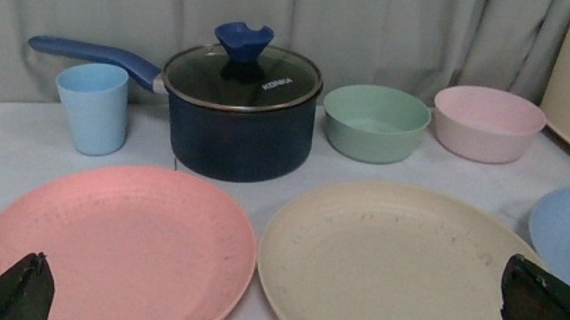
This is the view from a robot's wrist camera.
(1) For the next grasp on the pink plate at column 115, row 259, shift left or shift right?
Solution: Going by the photo, left.
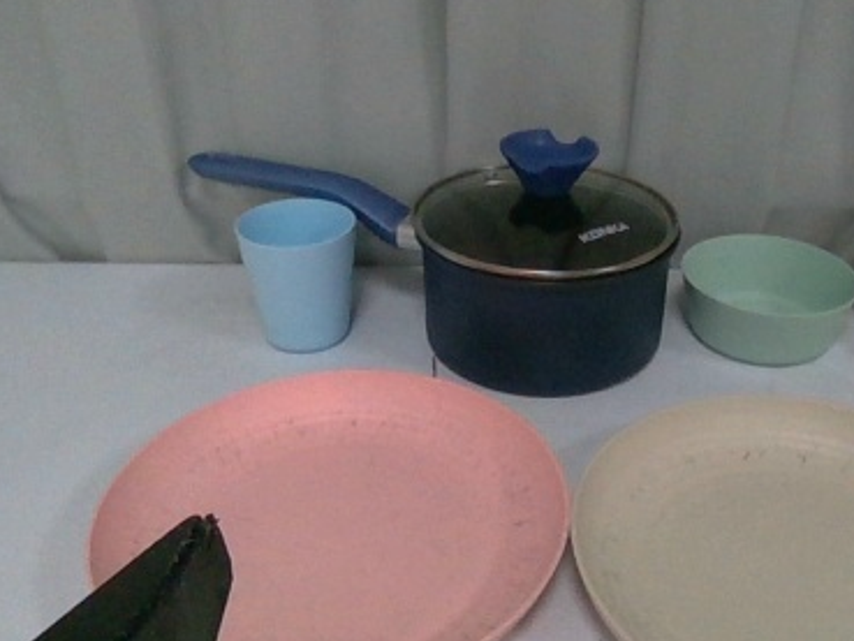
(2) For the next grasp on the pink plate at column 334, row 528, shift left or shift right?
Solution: Going by the photo, left.
